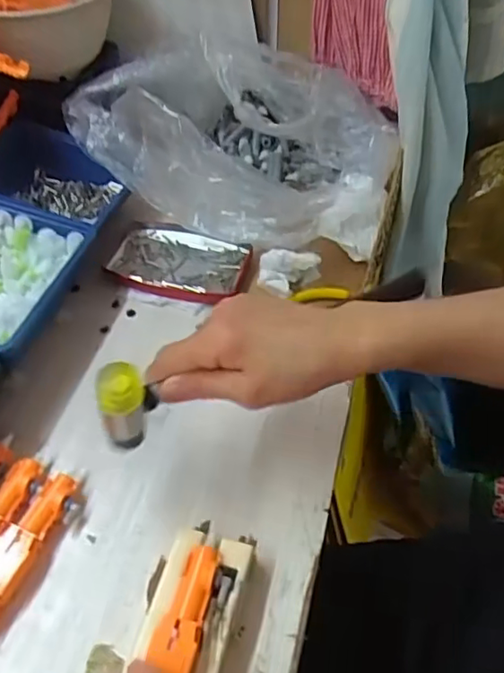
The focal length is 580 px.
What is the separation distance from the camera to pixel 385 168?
511 mm

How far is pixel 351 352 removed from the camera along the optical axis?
1.049ft

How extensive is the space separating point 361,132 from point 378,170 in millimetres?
86

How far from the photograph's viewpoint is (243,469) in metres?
0.399

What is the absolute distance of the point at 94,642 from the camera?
331 mm

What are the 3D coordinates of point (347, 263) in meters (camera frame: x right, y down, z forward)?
(0.085, -0.065, 0.515)

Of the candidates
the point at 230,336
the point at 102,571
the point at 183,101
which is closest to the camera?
the point at 230,336

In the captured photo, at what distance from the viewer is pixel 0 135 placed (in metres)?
0.578

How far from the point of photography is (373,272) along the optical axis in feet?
1.598

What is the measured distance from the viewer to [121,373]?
313 mm

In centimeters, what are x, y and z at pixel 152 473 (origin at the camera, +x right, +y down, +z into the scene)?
(-6.7, 9.2, 39.7)

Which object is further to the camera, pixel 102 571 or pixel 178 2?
pixel 178 2

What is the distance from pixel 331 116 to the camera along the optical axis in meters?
0.597

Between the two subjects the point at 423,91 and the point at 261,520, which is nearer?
the point at 261,520

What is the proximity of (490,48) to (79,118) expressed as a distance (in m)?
0.389

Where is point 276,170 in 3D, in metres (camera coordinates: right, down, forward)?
(0.026, -0.174, 0.606)

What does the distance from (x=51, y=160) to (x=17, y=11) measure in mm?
134

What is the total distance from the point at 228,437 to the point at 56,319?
0.191 m

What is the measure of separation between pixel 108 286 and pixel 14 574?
0.246 m

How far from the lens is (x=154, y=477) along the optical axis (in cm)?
39.5

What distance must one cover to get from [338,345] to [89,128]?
355 mm

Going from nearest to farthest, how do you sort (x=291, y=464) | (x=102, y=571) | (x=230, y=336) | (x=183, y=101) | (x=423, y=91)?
(x=230, y=336), (x=102, y=571), (x=291, y=464), (x=423, y=91), (x=183, y=101)

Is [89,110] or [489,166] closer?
[89,110]
